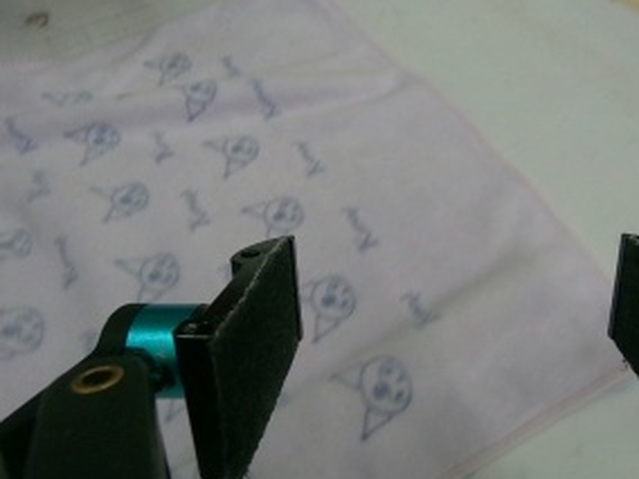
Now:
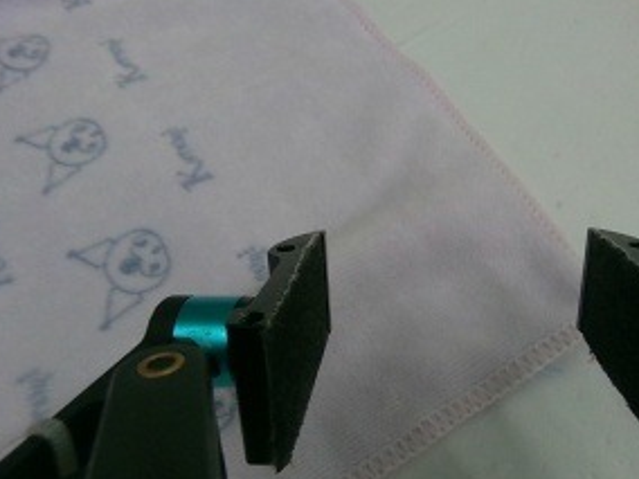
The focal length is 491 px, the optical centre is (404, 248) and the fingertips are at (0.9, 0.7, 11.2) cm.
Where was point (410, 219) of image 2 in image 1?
[520, 278]
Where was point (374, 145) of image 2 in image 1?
[490, 225]
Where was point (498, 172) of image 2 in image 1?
[579, 248]
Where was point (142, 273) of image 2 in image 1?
[336, 306]
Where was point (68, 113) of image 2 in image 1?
[275, 193]
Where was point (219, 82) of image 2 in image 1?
[377, 175]
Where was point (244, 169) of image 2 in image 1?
[400, 239]
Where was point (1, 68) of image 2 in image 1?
[227, 160]
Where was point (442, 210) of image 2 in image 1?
[542, 273]
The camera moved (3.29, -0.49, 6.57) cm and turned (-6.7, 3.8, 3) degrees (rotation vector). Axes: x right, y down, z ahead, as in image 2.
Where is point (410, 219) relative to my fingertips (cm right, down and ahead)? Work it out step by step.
In image 1: (520, 278)
Lens distortion: small
Without the rotation = (520, 278) rotated by (6.7, -3.8, -3) degrees = (486, 215)
Disparity in x = 486 − 410 = 76 px
Pixels from centre = 486 − 404 = 82 px
Depth = (focal length × move right − pixels from centre × move ahead) / disparity = (491 × 3.29 − 82 × 6.57) / 76 = (1615.39 − 538.74) / 76 = 1076.65 / 76 = 14.2 cm
Right of the camera = (x − centre x) × depth / focal length = (410 − 404) × 14.2 / 491 = 0.2 cm
Down from the camera = (y − centre y) × depth / focal length = (219 − 248) × 14.2 / 491 = -0.8 cm
Offset = (right, down, depth) − fingertips = (0.2, -0.8, 14.2) − (0.9, 0.7, 11.2) = (-0.7, -1.5, 3.0) cm
Between the fingers? no
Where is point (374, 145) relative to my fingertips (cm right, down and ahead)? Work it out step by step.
In image 1: (490, 225)
Lens distortion: small
Without the rotation = (490, 225) rotated by (6.7, -3.8, -3) degrees = (455, 164)
Disparity in x = 455 − 374 = 81 px
Pixels from centre = 455 − 404 = 51 px
Depth = (focal length × move right − pixels from centre × move ahead) / disparity = (491 × 3.29 − 51 × 6.57) / 81 = (1615.39 − 335.07) / 81 = 1280.32 / 81 = 15.8 cm
Right of the camera = (x − centre x) × depth / focal length = (374 − 404) × 15.8 / 491 = -1.0 cm
Down from the camera = (y − centre y) × depth / focal length = (145 − 248) × 15.8 / 491 = -3.3 cm
Offset = (right, down, depth) − fingertips = (-1.0, -3.3, 15.8) − (0.9, 0.7, 11.2) = (-1.9, -4.0, 4.6) cm
Between the fingers? no
